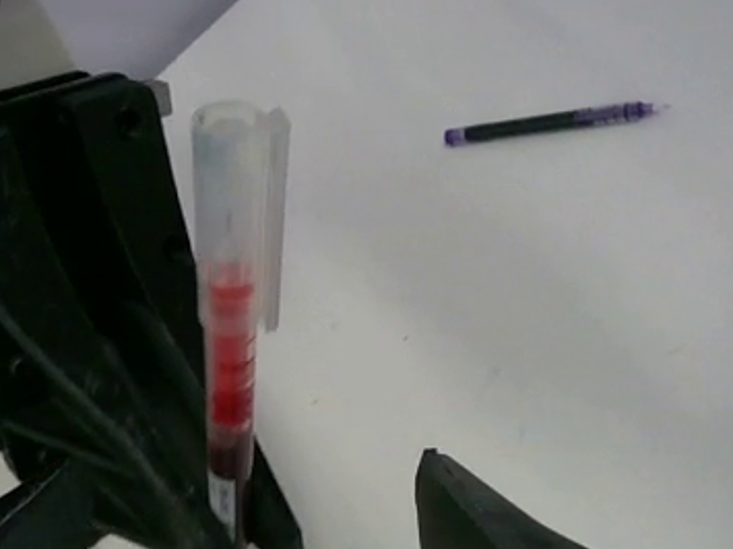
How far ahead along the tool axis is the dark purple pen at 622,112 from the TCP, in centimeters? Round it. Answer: 29
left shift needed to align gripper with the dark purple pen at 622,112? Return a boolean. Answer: False
